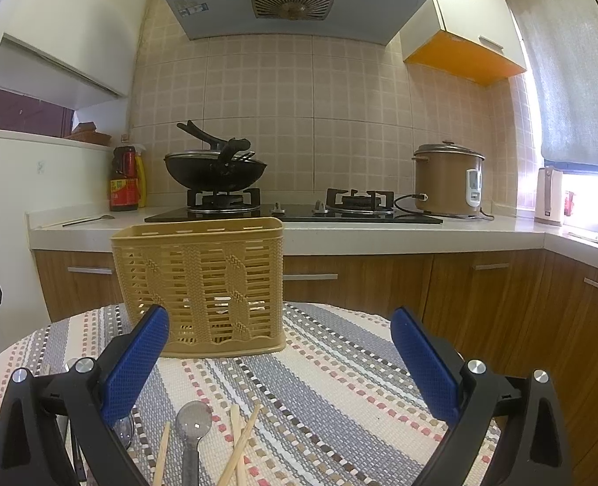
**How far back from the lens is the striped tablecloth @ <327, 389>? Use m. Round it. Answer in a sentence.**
The striped tablecloth @ <327, 389> sits 0.23 m from the camera.

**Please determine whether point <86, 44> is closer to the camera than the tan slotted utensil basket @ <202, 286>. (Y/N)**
N.

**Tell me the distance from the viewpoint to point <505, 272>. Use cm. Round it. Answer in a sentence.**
From where the picture was taken, point <505, 272> is about 58 cm away.

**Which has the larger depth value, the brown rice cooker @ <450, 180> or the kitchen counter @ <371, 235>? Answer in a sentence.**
Depth comparison of the brown rice cooker @ <450, 180> and the kitchen counter @ <371, 235>: the farther is the brown rice cooker.

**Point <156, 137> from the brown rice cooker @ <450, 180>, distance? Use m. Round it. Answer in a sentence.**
The distance from point <156, 137> to the brown rice cooker @ <450, 180> is 1.13 m.

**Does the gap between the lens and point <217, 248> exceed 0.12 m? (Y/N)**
Y.

